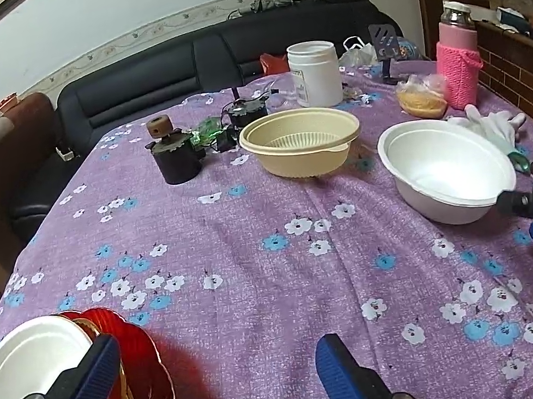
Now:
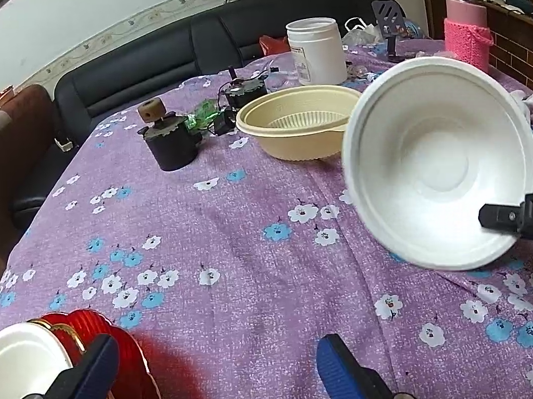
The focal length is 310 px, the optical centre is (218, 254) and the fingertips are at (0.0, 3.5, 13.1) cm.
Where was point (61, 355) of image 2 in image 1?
[85, 343]
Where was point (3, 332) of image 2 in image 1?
[23, 326]
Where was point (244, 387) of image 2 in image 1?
[244, 379]
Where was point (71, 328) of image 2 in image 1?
[91, 322]
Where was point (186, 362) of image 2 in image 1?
[192, 357]
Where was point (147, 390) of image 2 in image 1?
[155, 382]
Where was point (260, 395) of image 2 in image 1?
[259, 385]
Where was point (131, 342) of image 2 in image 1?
[143, 337]
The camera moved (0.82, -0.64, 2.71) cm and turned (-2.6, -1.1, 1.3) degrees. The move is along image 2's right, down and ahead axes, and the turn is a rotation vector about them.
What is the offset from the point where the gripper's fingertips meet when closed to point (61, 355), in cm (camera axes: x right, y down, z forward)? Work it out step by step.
Match in image 1: (85, 343)
Lens distortion: too large to triangulate
Depth by eye ≈ 13.7 cm
Right of the camera ≈ -8.0 cm
Down from the camera ≈ 5.1 cm
Offset = (right, down, depth) - fingertips = (-8.0, 5.1, 13.7) - (0.0, 3.5, 13.1) = (-8.0, 1.6, 0.6) cm
Between the fingers? no
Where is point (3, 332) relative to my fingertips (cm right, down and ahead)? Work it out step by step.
Match in image 1: (23, 326)
Lens distortion: too large to triangulate
Depth by eye ≈ 16.1 cm
Right of the camera ≈ -14.0 cm
Down from the camera ≈ 5.1 cm
Offset = (right, down, depth) - fingertips = (-14.0, 5.1, 16.1) - (0.0, 3.5, 13.1) = (-14.0, 1.6, 3.0) cm
Between the fingers? no
